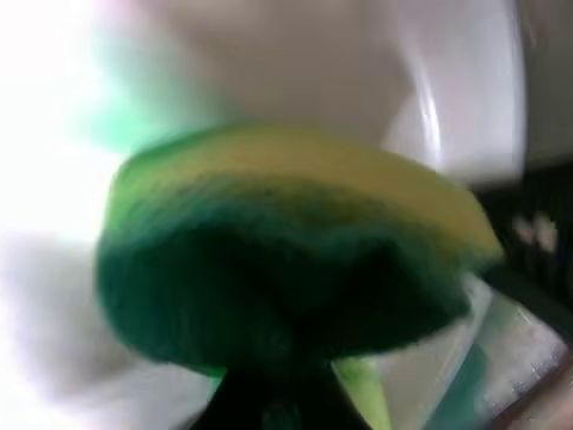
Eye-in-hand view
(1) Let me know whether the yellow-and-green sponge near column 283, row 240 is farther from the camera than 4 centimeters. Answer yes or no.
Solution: yes
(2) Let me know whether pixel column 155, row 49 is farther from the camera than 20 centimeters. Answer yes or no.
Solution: no
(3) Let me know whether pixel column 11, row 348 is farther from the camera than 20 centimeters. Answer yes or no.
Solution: no
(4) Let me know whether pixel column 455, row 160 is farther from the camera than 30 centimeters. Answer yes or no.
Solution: no
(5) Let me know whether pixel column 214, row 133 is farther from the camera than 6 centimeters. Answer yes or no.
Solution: yes
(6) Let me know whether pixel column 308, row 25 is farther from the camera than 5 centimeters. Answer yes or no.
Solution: yes
